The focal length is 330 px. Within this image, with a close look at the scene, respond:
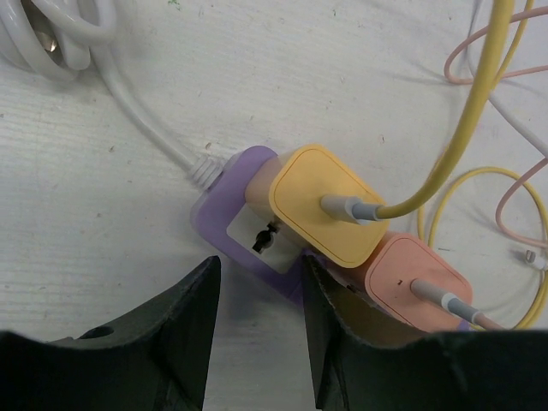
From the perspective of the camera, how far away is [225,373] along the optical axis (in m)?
0.171

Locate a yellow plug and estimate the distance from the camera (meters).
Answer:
[326, 206], 0.102 meters

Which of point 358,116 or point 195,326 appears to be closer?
point 195,326

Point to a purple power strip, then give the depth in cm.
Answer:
(225, 225), 14.0 cm

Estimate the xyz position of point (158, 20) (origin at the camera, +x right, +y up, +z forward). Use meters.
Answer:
(-0.058, 0.089, 0.158)

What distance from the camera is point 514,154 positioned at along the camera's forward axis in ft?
0.743

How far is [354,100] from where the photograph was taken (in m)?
0.189

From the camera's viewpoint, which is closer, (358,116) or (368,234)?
(368,234)

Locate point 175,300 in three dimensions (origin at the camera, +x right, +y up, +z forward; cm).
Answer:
(-3.0, -2.6, 9.5)

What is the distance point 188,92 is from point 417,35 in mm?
142

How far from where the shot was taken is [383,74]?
194mm

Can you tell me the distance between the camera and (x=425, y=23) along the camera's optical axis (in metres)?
0.202

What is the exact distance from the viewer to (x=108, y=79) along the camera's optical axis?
0.152 metres

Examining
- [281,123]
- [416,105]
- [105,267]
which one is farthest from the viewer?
[416,105]

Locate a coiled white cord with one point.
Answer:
(59, 33)

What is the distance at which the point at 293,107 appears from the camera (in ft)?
0.586

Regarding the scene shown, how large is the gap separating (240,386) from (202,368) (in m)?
0.077

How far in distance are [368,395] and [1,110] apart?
0.174 meters

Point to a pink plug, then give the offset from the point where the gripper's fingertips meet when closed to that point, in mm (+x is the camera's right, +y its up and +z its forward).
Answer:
(411, 279), offset (54, 0, -32)

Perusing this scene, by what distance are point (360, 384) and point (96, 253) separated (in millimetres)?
138

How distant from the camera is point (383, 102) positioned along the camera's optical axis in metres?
0.195
